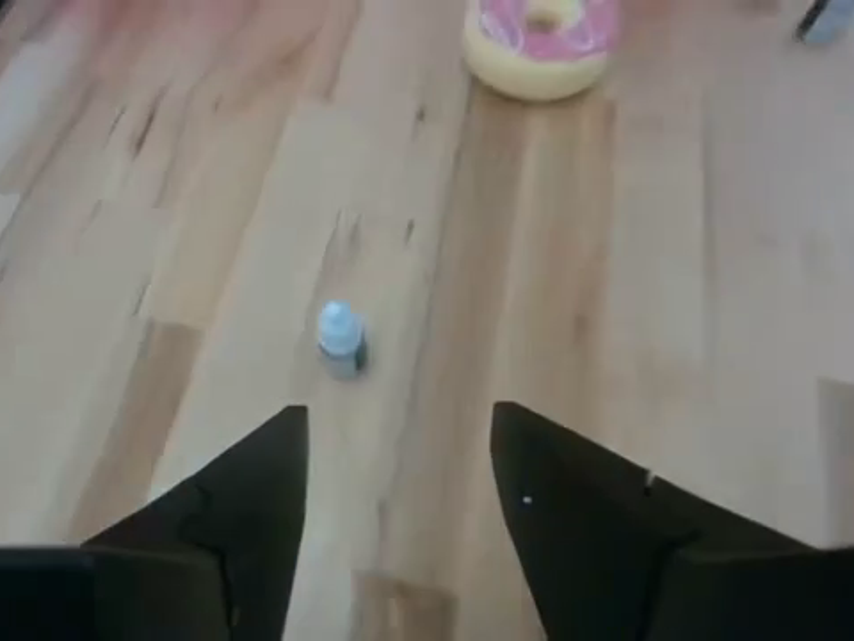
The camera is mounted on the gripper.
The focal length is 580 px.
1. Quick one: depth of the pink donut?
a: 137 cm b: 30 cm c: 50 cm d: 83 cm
b
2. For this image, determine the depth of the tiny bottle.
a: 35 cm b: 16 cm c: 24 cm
c
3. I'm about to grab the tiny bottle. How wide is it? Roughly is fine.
2 cm
